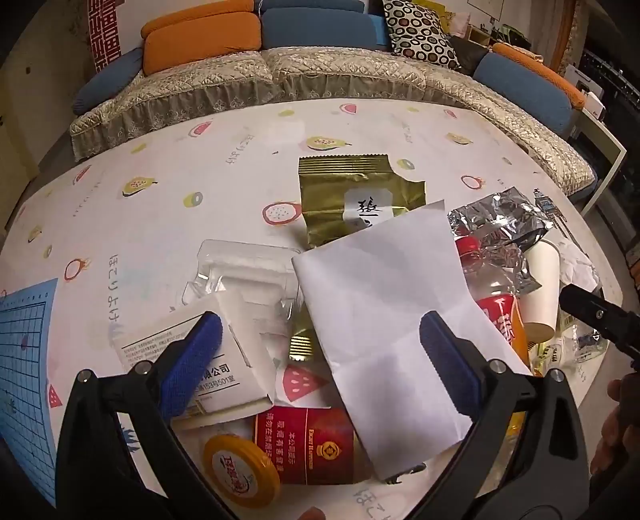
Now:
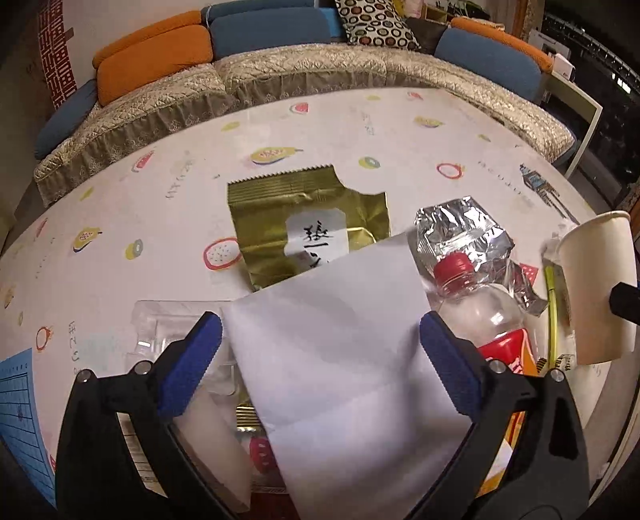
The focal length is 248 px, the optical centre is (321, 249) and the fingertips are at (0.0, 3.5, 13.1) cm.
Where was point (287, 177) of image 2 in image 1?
[350, 159]
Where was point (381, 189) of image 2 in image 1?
[421, 180]
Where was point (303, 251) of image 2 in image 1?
[358, 218]
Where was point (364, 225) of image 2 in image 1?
[405, 205]
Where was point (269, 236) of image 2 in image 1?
[329, 204]
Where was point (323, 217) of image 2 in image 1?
[375, 194]
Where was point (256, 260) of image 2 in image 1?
[315, 223]
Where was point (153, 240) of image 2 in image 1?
[213, 194]
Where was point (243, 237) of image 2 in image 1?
[307, 203]
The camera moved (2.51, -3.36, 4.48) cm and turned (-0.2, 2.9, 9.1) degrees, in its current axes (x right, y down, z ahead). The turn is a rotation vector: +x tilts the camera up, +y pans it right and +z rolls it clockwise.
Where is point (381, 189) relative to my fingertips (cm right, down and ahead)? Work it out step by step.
Match in image 1: (421, 180)
Lens distortion: too large to triangulate
Depth by eye ≈ 25.1 cm
Right of the camera ≈ 6.4 cm
Down from the camera ≈ -6.3 cm
Offset = (right, down, depth) - fingertips = (6.4, -6.3, 25.1) - (0.0, 3.5, 13.1) = (6.4, -9.8, 12.0) cm
Between the fingers? no
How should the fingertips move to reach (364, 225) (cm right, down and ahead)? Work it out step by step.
Match in image 1: (405, 205)
Lens distortion: too large to triangulate
Depth by eye ≈ 15.4 cm
Right of the camera = (x - centre x) · depth / focal length = (364 - 321) · 15.4 / 248 = 2.7 cm
Down from the camera = (y - centre y) · depth / focal length = (225 - 249) · 15.4 / 248 = -1.5 cm
Offset = (right, down, depth) - fingertips = (2.7, -1.5, 15.4) - (0.0, 3.5, 13.1) = (2.7, -5.0, 2.3) cm
Between the fingers? no
